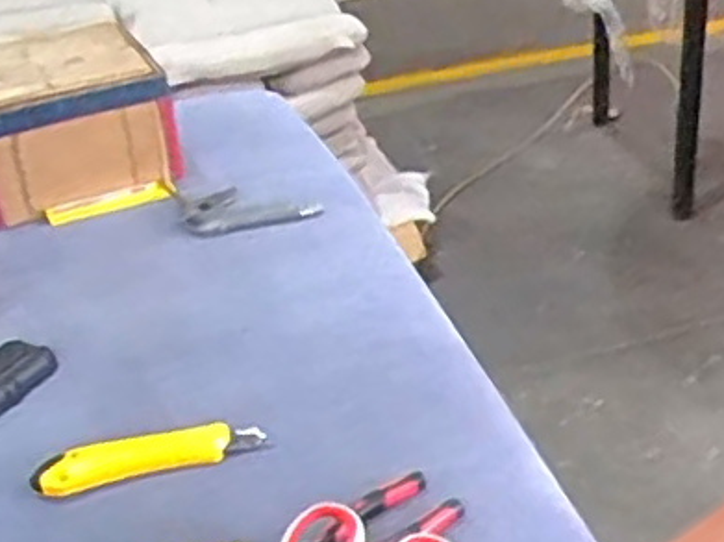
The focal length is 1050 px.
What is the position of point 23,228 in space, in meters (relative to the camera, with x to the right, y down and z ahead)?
(-0.355, -0.044, 1.101)

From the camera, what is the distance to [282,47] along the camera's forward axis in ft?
6.919

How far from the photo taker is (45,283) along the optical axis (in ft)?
3.283

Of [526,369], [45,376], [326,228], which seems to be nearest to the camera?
[45,376]

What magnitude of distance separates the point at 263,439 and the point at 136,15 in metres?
1.692

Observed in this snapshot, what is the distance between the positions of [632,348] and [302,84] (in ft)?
2.823

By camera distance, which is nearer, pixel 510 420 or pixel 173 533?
pixel 173 533

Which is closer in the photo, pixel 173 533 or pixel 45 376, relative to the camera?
pixel 173 533

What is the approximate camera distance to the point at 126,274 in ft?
3.328

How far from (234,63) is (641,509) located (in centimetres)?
115.3

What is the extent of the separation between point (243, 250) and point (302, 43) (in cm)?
116.2

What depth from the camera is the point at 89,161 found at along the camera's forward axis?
3.724ft

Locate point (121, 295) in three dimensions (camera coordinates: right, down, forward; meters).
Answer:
(-0.225, 0.023, 0.983)

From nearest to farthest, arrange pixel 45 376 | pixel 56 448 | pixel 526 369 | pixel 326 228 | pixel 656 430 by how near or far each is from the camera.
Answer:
pixel 56 448 < pixel 45 376 < pixel 326 228 < pixel 656 430 < pixel 526 369

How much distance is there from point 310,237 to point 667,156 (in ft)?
6.371

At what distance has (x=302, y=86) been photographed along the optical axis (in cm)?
207.6

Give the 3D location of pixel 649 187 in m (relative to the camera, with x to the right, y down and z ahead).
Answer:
(0.733, -0.212, 2.711)

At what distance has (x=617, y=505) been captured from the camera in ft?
5.425

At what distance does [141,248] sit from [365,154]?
4.286ft

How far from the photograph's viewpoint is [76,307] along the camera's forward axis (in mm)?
961

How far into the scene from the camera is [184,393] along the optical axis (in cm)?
83.4

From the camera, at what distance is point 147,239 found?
3.493 feet

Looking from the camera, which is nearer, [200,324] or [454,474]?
[454,474]
